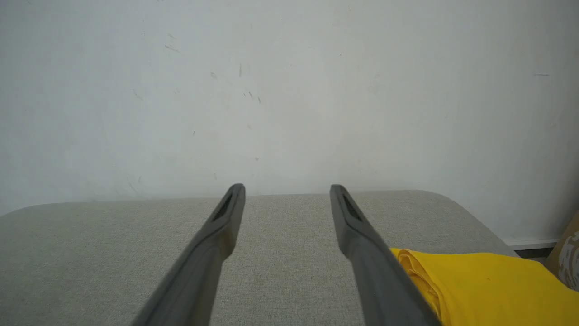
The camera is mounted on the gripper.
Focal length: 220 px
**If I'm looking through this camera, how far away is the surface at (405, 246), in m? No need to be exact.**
It's about 0.32 meters away.

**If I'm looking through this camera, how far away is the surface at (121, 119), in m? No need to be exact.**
It's about 0.57 meters away.

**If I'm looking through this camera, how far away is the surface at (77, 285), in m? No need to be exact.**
It's about 0.29 meters away.

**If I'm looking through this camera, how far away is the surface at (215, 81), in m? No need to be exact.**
It's about 0.52 meters away.

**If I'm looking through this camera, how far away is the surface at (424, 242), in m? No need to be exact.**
It's about 0.33 meters away.

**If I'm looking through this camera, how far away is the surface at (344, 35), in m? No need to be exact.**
It's about 0.46 meters away.

